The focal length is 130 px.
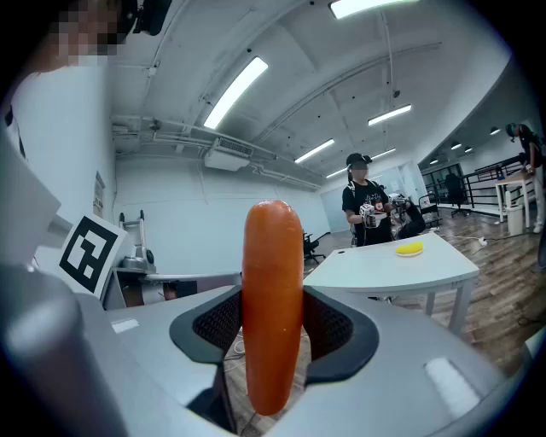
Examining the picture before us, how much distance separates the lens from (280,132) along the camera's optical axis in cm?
276.4

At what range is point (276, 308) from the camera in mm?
81

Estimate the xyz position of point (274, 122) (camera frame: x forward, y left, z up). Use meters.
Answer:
(2.340, -0.026, 2.069)

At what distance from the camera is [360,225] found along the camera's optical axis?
3.364 feet

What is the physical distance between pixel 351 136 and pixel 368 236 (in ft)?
13.555

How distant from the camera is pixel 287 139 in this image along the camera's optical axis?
309.9 cm

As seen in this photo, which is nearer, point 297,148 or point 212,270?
point 212,270

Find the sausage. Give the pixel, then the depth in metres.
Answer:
[274,307], 0.081 metres

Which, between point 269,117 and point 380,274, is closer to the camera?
point 380,274

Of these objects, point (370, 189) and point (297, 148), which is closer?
point (370, 189)

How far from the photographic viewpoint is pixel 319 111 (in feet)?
7.494

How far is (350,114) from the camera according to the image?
2442mm

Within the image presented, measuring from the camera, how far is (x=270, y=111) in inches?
80.64

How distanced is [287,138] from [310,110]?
3.133 ft

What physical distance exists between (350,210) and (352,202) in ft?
0.239

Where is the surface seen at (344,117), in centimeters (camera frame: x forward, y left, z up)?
(253.3, -181.8, 264.0)

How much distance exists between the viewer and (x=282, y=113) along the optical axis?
84.43 inches

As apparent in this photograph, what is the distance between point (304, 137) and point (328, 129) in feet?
2.248
